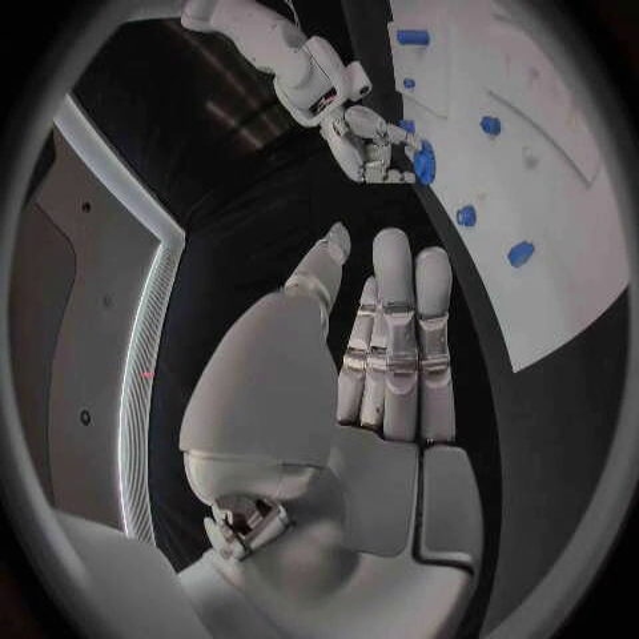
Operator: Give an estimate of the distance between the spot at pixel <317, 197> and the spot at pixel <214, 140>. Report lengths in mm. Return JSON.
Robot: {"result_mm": 870}
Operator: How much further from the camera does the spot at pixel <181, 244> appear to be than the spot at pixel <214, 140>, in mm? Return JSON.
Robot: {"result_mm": 323}
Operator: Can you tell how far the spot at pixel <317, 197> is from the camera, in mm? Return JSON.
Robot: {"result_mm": 1006}
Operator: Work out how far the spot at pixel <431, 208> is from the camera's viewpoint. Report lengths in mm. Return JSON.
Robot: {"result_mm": 279}
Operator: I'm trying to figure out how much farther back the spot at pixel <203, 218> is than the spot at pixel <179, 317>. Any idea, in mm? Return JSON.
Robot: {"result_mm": 407}
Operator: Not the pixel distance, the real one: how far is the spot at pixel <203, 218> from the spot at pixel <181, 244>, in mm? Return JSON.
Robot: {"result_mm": 307}
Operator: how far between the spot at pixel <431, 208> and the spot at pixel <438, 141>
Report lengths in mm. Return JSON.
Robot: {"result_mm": 112}
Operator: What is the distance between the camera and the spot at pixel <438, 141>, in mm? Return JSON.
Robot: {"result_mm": 181}
